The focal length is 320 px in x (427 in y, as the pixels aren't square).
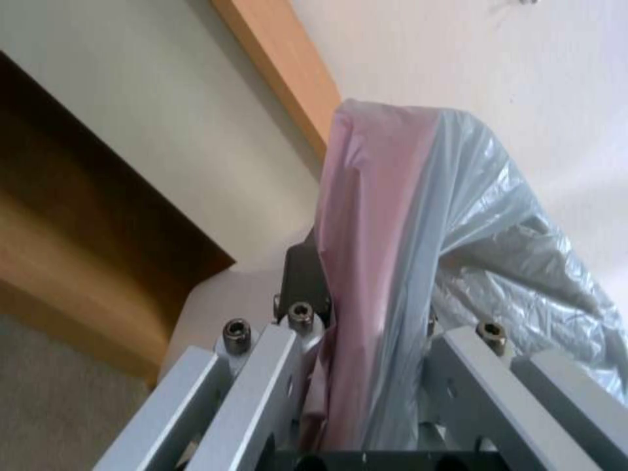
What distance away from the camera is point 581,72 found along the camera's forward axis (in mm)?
608

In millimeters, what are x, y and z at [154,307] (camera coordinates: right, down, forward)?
(-261, 88, 522)

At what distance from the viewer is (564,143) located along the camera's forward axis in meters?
0.68

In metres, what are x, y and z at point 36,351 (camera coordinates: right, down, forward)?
(-0.371, 0.116, 0.424)

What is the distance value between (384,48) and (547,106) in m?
0.35

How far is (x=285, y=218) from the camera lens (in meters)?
0.37

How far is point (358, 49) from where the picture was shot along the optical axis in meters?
0.66

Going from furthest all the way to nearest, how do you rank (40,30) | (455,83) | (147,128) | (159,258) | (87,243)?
(455,83), (159,258), (87,243), (147,128), (40,30)

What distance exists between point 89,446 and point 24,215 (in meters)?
0.24

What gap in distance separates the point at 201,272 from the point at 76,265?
218 millimetres

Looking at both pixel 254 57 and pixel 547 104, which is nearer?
pixel 254 57

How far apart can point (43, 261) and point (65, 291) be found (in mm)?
38

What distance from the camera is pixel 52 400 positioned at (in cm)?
42.0

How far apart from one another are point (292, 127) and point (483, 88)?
62.7 centimetres

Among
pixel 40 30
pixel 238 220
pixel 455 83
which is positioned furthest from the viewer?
pixel 455 83

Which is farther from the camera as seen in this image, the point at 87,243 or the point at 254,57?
the point at 87,243

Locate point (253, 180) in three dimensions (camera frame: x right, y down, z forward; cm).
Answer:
(-6.4, -4.4, 34.0)

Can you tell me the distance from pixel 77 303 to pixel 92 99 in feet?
0.82

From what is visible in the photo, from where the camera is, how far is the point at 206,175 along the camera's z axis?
33.1 centimetres

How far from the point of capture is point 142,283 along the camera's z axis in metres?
0.52

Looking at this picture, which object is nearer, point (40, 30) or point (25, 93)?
point (40, 30)

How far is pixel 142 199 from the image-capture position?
1.941 ft

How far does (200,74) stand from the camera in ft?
0.89
